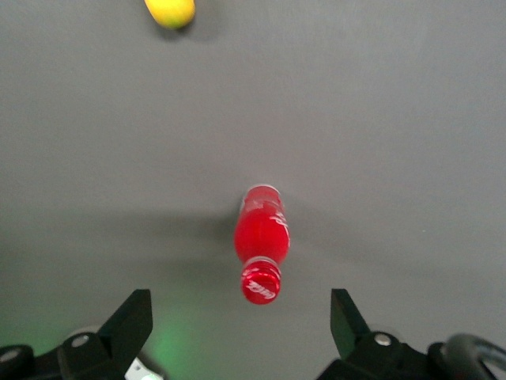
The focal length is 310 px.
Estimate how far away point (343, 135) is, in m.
0.360
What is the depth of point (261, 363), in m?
0.451
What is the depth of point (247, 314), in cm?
42.8
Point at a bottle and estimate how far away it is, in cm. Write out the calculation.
Location: (261, 235)
Edges: (234, 244), (289, 244)
Span in pixels = 289 - 234 = 55 px
Physical span ≈ 4.5 cm
Distance = focal length * physical span / span in pixels = 310 * 4.5 / 55 = 25.4 cm
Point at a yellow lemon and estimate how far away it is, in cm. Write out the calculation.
Location: (171, 13)
Edges: (151, 14), (194, 14)
Span in pixels = 194 - 151 = 43 px
Physical span ≈ 4.2 cm
Distance = focal length * physical span / span in pixels = 310 * 4.2 / 43 = 30.3 cm
